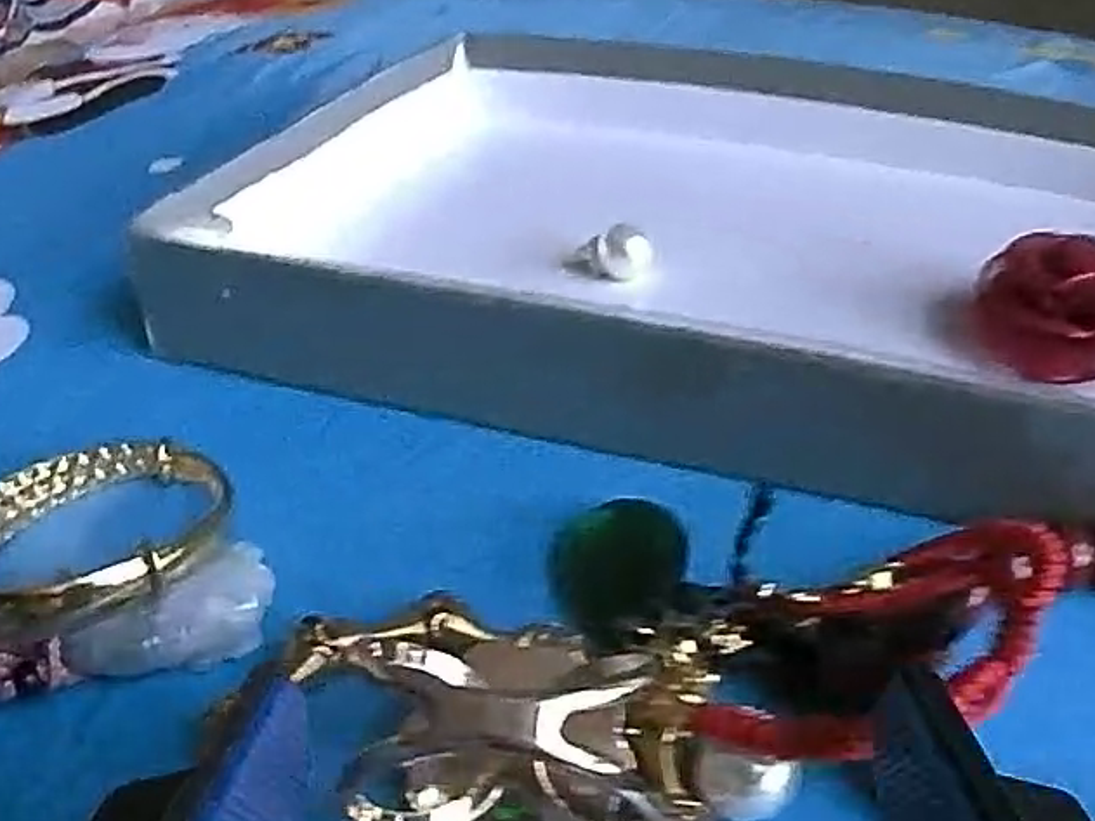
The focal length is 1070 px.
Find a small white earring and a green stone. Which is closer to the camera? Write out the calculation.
Small white earring: pixel (618, 256), depth ≈ 26.4 cm
Green stone: pixel (618, 554), depth ≈ 17.9 cm
Compare the depths: 17.9 < 26.4
Closer: green stone
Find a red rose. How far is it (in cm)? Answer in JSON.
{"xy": [1069, 311], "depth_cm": 21.6}
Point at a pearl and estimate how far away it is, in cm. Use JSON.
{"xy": [766, 788], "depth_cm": 13.5}
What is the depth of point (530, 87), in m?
0.350
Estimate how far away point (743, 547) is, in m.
0.185
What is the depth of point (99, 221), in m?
0.316
